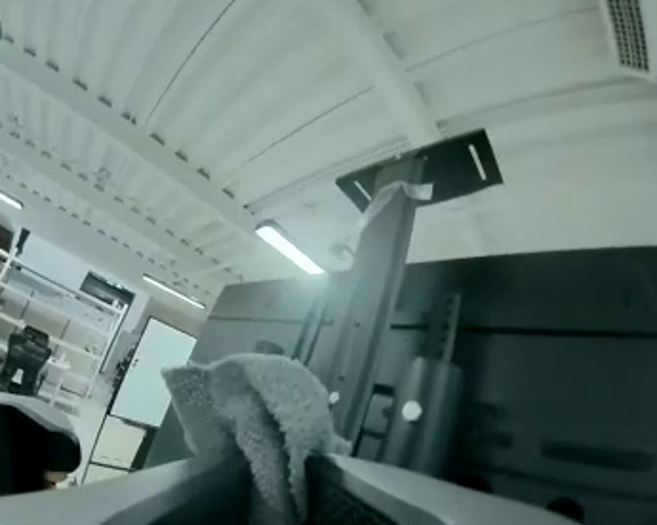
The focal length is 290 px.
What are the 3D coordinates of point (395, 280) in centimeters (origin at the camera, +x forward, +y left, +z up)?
(31.1, -7.2, -1.9)

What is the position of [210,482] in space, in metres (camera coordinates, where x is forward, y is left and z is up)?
(0.063, 0.032, -0.063)

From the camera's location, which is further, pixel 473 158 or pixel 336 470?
pixel 473 158

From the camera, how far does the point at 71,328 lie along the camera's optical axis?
3387mm

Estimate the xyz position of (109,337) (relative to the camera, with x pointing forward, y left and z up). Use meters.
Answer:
(3.635, 3.461, -1.122)

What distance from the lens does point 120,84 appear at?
1.553m

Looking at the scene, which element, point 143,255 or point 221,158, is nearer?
point 221,158

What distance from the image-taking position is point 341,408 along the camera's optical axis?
0.255m

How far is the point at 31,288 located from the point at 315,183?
4801 mm

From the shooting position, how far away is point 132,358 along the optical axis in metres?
1.878

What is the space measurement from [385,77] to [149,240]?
3360mm

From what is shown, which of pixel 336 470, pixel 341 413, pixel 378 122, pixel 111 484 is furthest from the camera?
pixel 378 122

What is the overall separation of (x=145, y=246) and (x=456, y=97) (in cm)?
438.5

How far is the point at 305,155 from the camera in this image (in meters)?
1.883

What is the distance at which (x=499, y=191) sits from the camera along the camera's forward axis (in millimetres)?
1648

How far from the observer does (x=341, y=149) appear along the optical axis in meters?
1.779

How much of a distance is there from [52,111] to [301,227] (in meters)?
2.572

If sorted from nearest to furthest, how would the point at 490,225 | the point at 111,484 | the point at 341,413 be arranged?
the point at 111,484 → the point at 341,413 → the point at 490,225

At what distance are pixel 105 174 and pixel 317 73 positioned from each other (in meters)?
2.571

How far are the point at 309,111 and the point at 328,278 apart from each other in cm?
137.4

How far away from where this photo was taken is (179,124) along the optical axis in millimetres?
1835

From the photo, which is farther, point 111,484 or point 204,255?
point 204,255

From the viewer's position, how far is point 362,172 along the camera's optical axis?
483 millimetres
